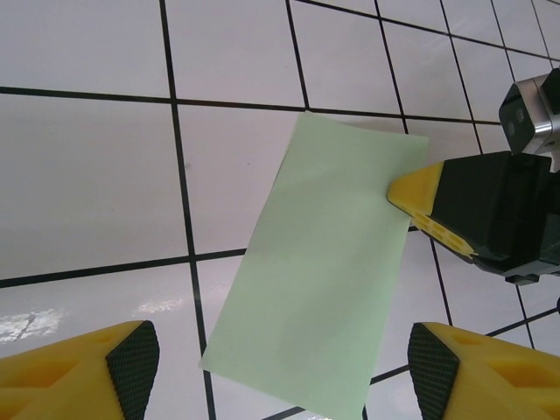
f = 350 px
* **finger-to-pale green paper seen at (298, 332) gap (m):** 0.136
